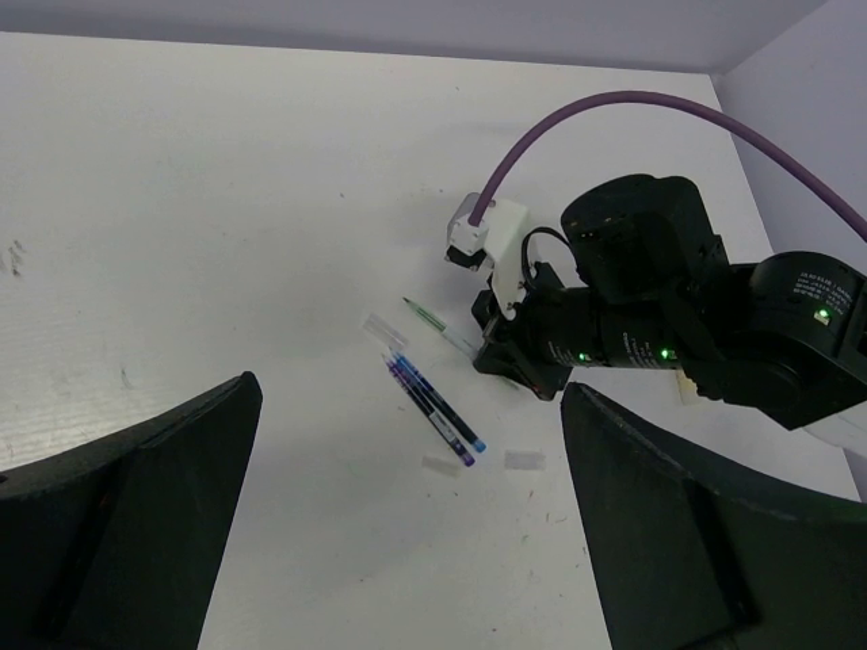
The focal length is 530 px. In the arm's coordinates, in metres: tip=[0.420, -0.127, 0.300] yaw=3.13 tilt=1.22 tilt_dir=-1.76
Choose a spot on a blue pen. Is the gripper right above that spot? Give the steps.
Blue pen: pixel (438, 400)
Where the gripper would land: (262, 451)
Offset right in the image ≈ 0.142 m
Offset up in the image ≈ 0.050 m
Image right, in the arm's axes = (cos(yaw), sin(yaw)) = (cos(3.13), sin(3.13)) = (-1.000, 0.012)
Image up, in the arm's axes = (-sin(yaw), cos(yaw)) = (-0.012, -1.000)
Move = offset right × image right + offset up × image up = 0.142 × (-1.000, 0.012) + 0.050 × (-0.012, -1.000) = (-0.143, -0.048) m
New position = tip + move = (0.420, -0.127) + (-0.143, -0.048) = (0.277, -0.175) m
Distance to move = √((-0.143)² + (-0.048)²) = 0.151 m
Lined up (within 0.02 m)? 0.151 ≥ 0.02, so no
